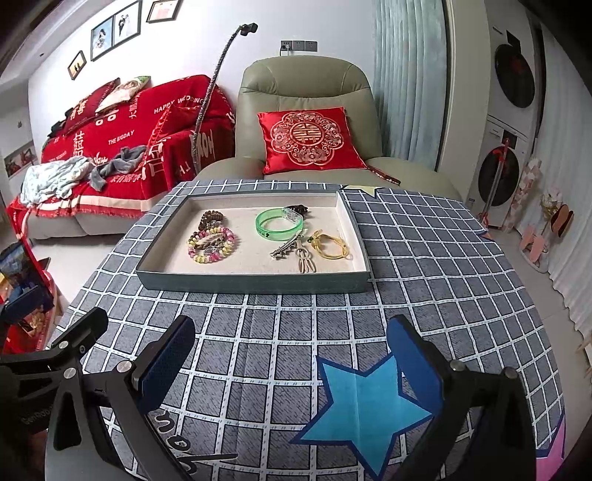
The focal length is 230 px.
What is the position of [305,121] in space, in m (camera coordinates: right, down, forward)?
(0.070, -0.576, 0.882)

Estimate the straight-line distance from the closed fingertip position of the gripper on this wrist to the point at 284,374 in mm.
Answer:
98

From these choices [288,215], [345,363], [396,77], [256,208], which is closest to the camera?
[345,363]

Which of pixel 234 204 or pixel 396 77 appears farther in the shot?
pixel 396 77

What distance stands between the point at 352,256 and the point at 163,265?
273 millimetres

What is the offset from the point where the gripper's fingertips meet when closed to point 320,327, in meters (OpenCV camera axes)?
(0.031, 0.042, 0.100)

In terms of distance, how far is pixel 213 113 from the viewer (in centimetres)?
122.9

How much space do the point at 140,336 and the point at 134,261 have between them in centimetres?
15.7

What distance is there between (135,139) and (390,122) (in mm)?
1739

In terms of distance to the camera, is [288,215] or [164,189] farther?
[164,189]

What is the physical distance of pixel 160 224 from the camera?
0.397 meters

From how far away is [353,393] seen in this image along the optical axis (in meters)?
0.171

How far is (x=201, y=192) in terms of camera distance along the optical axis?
49.9 centimetres

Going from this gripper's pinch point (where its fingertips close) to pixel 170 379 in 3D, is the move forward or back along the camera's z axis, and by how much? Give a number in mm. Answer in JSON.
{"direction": "back", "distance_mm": 54}

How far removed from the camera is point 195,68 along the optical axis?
1196 mm

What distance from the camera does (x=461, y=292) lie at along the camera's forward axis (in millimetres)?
252

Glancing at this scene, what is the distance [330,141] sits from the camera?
2.830ft

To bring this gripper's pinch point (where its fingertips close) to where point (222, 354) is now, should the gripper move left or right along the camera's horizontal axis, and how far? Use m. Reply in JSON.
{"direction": "left", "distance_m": 0.068}

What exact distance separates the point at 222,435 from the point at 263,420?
0.039 meters

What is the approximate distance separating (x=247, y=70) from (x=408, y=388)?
1.422 m

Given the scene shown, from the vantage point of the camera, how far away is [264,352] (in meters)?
0.207

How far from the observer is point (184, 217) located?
1.270ft

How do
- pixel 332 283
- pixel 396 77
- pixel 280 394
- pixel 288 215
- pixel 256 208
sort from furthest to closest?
pixel 396 77 → pixel 256 208 → pixel 288 215 → pixel 332 283 → pixel 280 394

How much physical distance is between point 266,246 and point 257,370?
0.593ft

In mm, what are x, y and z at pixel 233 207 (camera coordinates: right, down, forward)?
(-107, -86, 418)

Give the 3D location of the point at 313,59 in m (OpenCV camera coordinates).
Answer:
(0.131, -1.061, 0.907)

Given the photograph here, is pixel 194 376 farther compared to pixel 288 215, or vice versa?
pixel 288 215
